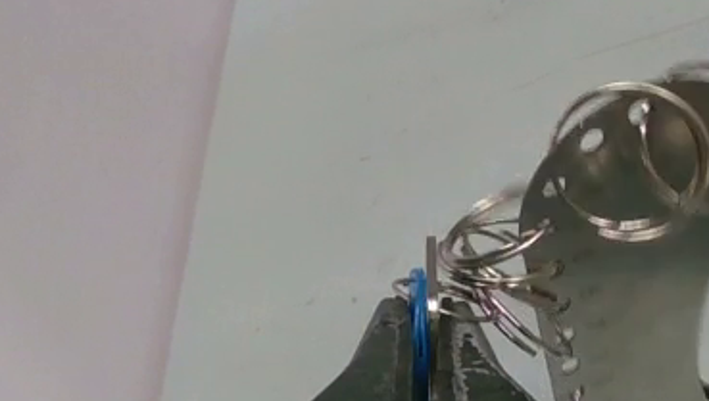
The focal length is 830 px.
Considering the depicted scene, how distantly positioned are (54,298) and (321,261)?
0.243 m

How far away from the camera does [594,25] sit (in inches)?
18.64

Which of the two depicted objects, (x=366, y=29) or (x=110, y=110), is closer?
(x=366, y=29)

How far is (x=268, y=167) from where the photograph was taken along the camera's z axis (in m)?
0.708

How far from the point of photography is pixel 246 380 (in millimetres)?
653

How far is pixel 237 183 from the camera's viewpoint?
0.739m

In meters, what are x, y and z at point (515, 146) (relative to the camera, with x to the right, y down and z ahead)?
(0.099, -0.033, 0.497)

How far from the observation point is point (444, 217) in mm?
530

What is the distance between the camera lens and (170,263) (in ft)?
2.549

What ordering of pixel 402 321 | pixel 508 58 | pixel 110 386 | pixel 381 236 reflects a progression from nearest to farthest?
pixel 402 321, pixel 508 58, pixel 381 236, pixel 110 386

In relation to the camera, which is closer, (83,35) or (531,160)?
(531,160)

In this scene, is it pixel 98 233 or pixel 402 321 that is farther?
pixel 98 233

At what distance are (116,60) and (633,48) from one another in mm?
480

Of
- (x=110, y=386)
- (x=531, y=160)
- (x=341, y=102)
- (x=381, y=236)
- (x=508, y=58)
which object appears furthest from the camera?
(x=110, y=386)

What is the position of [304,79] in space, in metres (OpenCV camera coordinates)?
(-0.040, -0.100, 0.698)

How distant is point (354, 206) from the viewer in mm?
604

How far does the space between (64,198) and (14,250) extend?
0.192ft

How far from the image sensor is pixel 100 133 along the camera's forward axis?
745 mm

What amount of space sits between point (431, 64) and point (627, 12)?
159mm

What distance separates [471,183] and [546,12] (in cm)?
11.6

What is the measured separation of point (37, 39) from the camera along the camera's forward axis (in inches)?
28.23

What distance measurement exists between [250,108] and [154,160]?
0.102 meters

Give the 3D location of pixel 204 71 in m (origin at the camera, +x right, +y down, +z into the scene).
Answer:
(-0.141, -0.123, 0.816)
